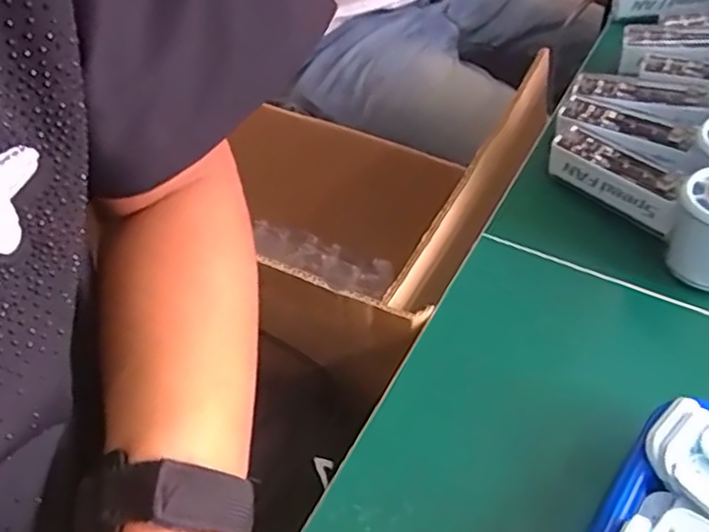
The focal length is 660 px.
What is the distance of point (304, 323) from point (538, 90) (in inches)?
12.28

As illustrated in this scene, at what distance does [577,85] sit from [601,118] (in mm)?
46

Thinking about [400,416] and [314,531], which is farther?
[400,416]

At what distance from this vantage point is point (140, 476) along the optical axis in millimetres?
243

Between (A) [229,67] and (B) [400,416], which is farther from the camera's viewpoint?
(B) [400,416]

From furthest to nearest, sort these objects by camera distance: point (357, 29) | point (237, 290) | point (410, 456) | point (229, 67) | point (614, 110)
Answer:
1. point (357, 29)
2. point (614, 110)
3. point (410, 456)
4. point (237, 290)
5. point (229, 67)

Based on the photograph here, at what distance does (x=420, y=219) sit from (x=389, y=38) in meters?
0.245

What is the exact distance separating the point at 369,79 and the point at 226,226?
57.4cm

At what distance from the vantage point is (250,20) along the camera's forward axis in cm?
26.3

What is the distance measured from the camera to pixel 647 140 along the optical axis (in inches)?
17.82

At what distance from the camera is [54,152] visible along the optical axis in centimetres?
19.4

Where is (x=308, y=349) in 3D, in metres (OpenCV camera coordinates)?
(-0.034, 0.063, 0.490)

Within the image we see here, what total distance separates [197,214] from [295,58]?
8.3 cm

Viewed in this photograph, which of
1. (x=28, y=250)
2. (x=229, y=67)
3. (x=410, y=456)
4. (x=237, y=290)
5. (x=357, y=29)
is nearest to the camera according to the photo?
(x=28, y=250)

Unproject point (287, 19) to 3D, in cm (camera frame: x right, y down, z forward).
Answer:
(-2.8, -10.4, 27.7)

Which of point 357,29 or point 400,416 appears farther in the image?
point 357,29

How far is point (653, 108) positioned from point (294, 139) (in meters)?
0.471

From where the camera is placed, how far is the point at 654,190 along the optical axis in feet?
1.370

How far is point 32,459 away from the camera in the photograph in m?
0.251

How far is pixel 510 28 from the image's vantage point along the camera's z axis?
0.997m

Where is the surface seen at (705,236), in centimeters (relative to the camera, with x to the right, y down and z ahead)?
(20.6, -1.7, 38.5)

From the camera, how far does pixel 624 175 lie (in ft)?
1.429

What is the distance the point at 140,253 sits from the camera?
0.935ft
